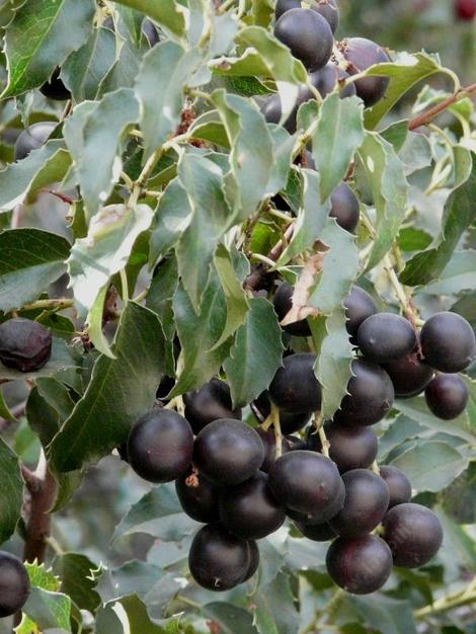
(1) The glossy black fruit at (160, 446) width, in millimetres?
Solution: 17 mm
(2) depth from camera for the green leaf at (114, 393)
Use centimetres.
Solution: 42 cm
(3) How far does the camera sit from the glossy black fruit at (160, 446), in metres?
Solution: 0.41 m
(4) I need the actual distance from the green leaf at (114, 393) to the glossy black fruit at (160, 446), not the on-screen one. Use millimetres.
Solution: 21 mm
